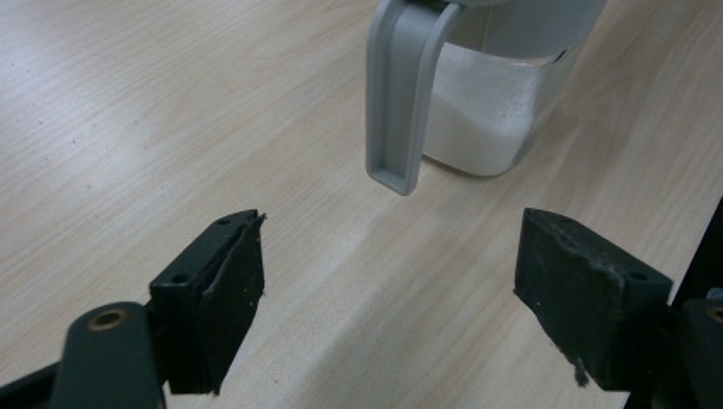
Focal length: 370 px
distance camera to the spot at pixel (275, 45): 0.253 m
distance camera to the spot at pixel (60, 33): 0.275 m
the spot at pixel (486, 29) depth from viewpoint: 0.117 m
the spot at pixel (24, 104) depth: 0.230 m
estimated depth of the spot at pixel (469, 375): 0.134 m
